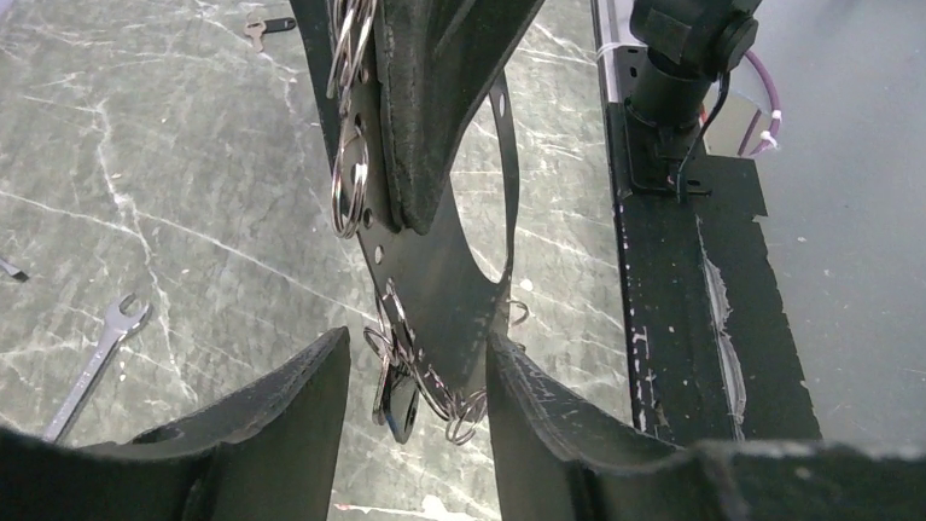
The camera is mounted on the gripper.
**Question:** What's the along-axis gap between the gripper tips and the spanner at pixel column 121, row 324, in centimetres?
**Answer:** 13.7 centimetres.

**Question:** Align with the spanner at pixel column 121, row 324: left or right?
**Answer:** Left.

